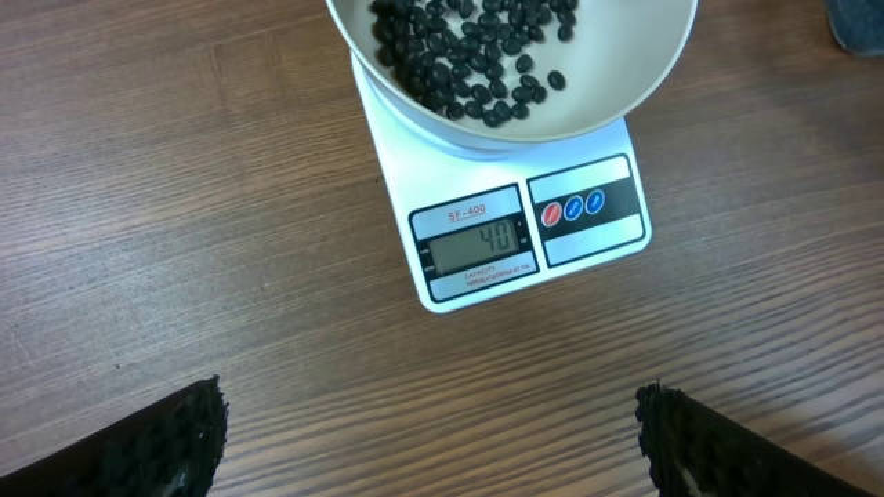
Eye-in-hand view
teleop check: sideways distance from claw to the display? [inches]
right 1.0 in
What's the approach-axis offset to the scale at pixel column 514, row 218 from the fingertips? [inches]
approximately 6.9 in
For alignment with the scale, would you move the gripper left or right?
right
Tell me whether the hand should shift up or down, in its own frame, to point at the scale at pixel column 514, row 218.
down
